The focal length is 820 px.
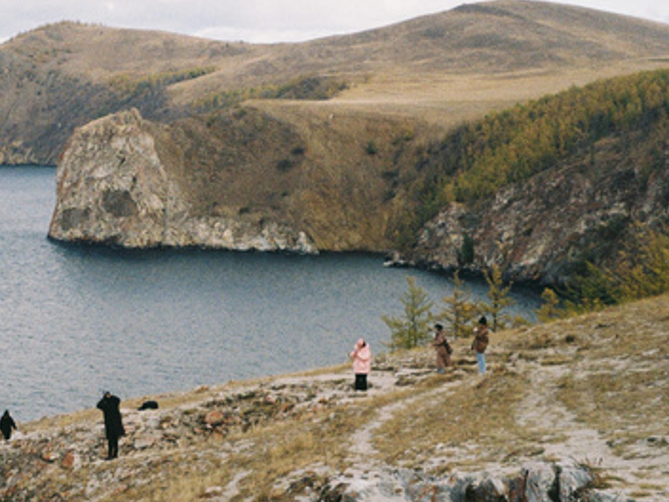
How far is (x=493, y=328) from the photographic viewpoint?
62.6 meters

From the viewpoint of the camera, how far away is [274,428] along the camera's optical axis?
29.7 m

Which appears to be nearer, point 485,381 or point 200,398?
point 485,381

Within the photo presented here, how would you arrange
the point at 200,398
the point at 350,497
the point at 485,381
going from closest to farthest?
the point at 350,497 < the point at 485,381 < the point at 200,398

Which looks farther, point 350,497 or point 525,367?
point 525,367

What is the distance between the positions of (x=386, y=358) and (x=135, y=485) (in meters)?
19.2

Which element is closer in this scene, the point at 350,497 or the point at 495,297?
the point at 350,497

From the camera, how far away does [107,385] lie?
73805mm

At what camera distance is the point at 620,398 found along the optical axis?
25.8 metres

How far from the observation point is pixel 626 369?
29040mm

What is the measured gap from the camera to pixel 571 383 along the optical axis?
29.0 meters

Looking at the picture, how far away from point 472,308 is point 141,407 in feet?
117

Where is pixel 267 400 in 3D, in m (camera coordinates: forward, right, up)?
(34.06, -2.87, -6.09)

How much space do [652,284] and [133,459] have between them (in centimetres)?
4582

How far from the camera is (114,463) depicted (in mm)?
27554

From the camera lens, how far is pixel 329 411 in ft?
101

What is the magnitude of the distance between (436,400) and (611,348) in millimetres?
7326

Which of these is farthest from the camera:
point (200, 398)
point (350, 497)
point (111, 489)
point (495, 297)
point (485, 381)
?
point (495, 297)

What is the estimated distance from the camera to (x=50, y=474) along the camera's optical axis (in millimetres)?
27157

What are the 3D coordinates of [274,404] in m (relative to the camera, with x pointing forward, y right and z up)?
(33.55, -2.52, -6.13)

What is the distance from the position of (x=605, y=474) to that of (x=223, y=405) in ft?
63.2

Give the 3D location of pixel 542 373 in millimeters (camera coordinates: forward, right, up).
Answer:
(31190, 7259, -4315)

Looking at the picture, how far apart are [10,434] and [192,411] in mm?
9006
